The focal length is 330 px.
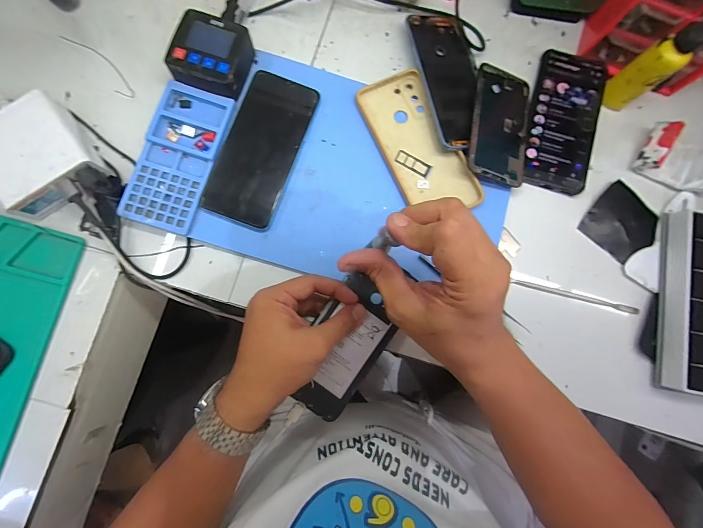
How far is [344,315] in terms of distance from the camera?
12.27 inches

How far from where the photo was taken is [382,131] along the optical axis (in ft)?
1.201

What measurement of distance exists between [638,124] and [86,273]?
0.638m

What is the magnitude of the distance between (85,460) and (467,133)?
1.828 feet

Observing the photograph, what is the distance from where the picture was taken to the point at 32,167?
31.0cm

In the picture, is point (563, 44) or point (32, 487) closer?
point (32, 487)

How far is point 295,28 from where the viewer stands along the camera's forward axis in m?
0.388

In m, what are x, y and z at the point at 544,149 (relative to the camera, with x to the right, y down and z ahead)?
(0.218, -0.128, 0.378)

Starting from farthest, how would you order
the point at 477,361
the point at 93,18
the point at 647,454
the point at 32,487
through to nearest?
the point at 647,454, the point at 93,18, the point at 32,487, the point at 477,361

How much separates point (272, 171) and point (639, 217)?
425mm

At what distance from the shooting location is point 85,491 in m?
0.394

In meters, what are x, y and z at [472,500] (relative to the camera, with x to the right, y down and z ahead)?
(0.119, 0.234, 0.332)

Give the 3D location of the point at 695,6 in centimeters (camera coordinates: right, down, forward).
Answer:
(34.0, -25.5, 33.1)

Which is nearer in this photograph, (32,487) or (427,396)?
(32,487)

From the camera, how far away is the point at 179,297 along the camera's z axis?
363 mm

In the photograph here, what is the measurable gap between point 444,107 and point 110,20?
38.9 cm

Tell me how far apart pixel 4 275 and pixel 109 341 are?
113 millimetres

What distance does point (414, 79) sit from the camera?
1.242 ft

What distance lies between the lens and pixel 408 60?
0.394 m

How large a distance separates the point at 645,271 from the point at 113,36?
2.188 ft

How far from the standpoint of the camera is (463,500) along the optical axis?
328 mm

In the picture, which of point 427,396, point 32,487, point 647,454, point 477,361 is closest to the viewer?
point 477,361

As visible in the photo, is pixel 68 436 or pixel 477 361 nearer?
pixel 477 361
